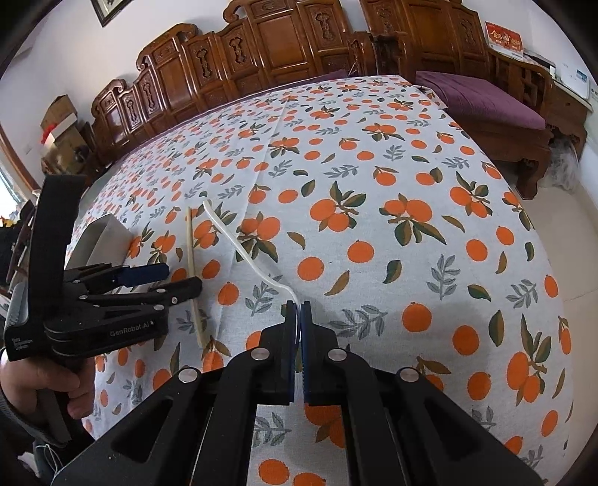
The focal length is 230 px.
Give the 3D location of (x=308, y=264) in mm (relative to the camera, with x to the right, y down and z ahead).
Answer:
(8, 10, 185)

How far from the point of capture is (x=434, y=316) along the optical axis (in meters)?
0.133

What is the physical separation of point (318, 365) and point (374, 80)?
0.619 meters

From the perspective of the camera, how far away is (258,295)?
0.181 m

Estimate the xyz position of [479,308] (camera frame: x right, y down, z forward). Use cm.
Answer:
(12.9, 4.0, 12.3)

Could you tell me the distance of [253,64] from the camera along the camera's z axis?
3.030 feet

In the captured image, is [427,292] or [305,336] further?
[427,292]

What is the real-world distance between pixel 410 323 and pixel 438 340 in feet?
0.077

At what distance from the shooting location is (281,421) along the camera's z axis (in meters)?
0.120

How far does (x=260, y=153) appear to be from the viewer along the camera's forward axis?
315 mm

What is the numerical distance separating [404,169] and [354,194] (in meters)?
0.070

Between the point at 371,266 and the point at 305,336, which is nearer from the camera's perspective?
the point at 305,336

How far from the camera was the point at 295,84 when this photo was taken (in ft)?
2.997

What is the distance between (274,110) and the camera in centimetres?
42.5

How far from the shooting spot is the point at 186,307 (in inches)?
7.57

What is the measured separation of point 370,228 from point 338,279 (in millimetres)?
55

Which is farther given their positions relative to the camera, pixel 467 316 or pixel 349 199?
pixel 349 199
